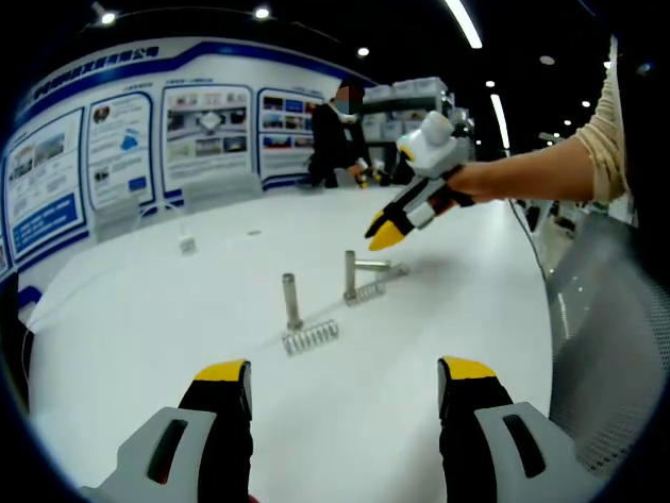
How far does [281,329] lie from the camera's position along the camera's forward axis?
216 mm

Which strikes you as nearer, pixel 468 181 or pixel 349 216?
pixel 468 181

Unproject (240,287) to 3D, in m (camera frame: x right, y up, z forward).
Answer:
(-0.131, -0.050, 0.292)

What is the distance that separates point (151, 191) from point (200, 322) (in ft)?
6.68

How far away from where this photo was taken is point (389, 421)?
4.69 inches

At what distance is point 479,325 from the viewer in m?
0.20

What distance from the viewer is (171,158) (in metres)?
1.52

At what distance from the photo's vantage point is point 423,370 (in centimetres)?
15.9

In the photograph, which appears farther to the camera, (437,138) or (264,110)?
(264,110)

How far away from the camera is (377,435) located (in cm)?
11.0

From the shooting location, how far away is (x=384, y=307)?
24.7 centimetres

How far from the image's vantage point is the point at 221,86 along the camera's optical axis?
1580mm

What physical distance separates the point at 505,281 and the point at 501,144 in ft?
13.95

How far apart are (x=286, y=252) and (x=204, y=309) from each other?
0.20 m

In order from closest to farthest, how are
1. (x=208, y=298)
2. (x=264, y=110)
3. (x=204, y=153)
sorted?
(x=208, y=298) → (x=204, y=153) → (x=264, y=110)

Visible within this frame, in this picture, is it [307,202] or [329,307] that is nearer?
[329,307]

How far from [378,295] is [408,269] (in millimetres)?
92

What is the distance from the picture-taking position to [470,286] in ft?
0.91

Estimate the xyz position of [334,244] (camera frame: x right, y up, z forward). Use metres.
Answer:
(-0.001, 0.015, 0.447)

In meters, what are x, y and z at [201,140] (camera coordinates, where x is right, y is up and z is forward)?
(-1.264, 1.049, 1.673)

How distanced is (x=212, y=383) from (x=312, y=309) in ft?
0.58

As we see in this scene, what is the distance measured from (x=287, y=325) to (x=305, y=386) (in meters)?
0.08

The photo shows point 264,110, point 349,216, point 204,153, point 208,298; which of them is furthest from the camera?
point 264,110
